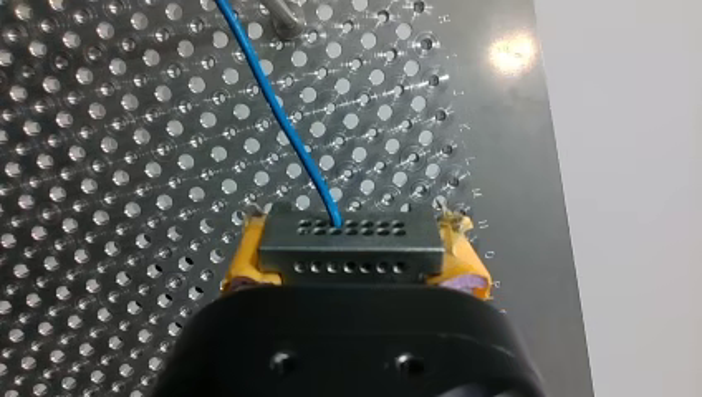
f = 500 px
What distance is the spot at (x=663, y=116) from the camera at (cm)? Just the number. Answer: 33.7
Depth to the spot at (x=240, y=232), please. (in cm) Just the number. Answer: 31.6
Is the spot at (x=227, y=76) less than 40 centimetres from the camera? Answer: Yes
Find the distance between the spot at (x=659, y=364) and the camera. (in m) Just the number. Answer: 0.380
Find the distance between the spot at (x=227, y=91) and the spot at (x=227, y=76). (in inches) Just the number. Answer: 0.3
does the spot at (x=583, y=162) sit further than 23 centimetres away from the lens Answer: Yes
